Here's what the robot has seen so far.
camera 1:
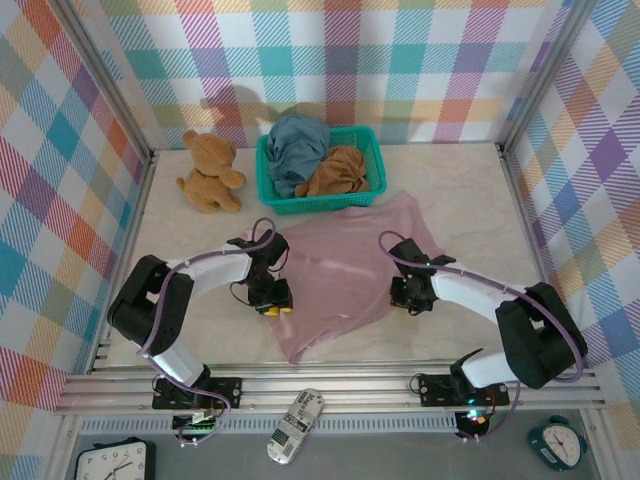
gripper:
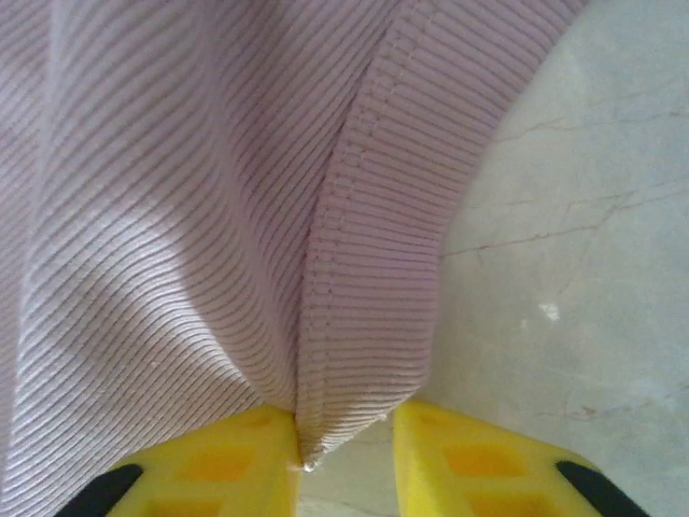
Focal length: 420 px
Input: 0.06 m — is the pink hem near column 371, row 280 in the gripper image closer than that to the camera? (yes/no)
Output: No
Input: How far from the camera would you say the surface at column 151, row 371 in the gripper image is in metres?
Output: 0.085 m
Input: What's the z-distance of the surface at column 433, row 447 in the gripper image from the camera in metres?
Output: 0.068 m
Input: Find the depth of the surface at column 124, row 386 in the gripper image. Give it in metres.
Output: 0.085 m
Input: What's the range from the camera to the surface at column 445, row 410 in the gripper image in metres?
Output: 0.080 m
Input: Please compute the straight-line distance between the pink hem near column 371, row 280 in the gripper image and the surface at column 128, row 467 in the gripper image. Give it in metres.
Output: 0.050 m
